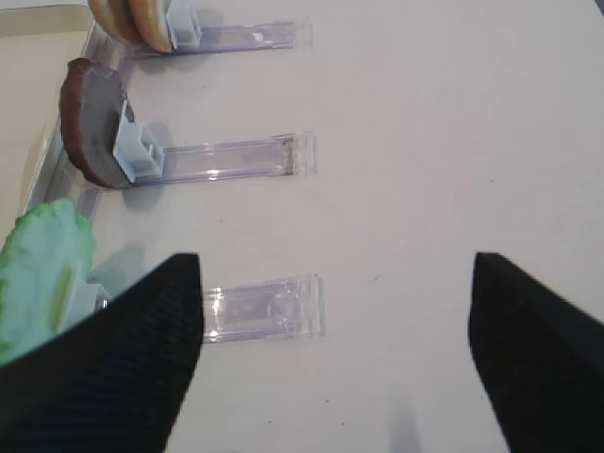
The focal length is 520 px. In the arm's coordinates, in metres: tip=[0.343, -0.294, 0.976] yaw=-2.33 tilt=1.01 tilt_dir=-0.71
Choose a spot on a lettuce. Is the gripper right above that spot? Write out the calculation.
Lettuce: at (40, 272)
Spot straight below the gripper: (361, 446)
Error right in the picture ~ -0.164 m
Error up in the picture ~ 0.072 m
Picture right, in the arm's axes = (cos(yaw), sin(yaw)) = (cos(-2.33), sin(-2.33)) = (-0.688, -0.725)
Picture up, in the arm's axes = (-sin(yaw), cos(yaw)) = (0.725, -0.688)
Move = error right * picture right + error up * picture up = -0.164 * (-0.688, -0.725) + 0.072 * (0.725, -0.688) = (0.165, 0.069) m
Target = tip + move = (0.343, -0.294) + (0.165, 0.069) = (0.508, -0.225) m
Distance to move = sqrt(0.165**2 + 0.069**2) = 0.179 m
Lined up (within 0.02 m)? 0.179 >= 0.02, so no
